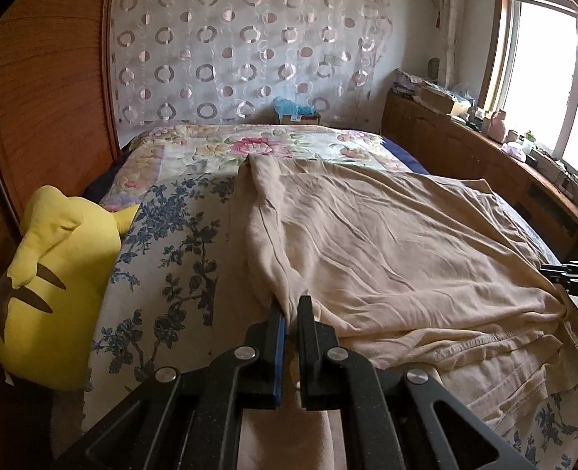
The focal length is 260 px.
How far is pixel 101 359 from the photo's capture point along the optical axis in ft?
0.422

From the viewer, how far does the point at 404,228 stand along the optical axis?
0.262 m

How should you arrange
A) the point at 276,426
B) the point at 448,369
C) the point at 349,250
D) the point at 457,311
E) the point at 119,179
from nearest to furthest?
the point at 276,426
the point at 448,369
the point at 457,311
the point at 349,250
the point at 119,179

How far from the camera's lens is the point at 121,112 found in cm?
153.1

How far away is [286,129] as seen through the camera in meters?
1.294

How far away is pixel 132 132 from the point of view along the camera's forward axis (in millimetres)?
1663

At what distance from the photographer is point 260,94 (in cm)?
176.8

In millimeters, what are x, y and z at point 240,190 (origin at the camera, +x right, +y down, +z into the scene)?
(-53, -49, 277)

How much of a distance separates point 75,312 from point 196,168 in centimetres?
69.8

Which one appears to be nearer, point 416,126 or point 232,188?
point 232,188

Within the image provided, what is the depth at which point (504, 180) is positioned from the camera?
1.056 meters

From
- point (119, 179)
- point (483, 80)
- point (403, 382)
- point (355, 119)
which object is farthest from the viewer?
point (355, 119)

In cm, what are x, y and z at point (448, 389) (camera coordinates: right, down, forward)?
(10.9, 10.5, 12.8)

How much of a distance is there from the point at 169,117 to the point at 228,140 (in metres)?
0.975

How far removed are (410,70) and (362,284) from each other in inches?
97.17

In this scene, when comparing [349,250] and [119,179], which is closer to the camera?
[349,250]

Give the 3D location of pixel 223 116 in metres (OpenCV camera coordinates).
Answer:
(-0.511, -0.921, 1.810)

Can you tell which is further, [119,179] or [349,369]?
[119,179]

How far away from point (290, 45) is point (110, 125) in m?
1.404

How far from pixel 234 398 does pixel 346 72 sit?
7.270 feet

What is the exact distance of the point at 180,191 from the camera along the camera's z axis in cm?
29.3

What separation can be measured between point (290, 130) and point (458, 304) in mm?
1280

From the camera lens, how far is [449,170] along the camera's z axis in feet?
4.774
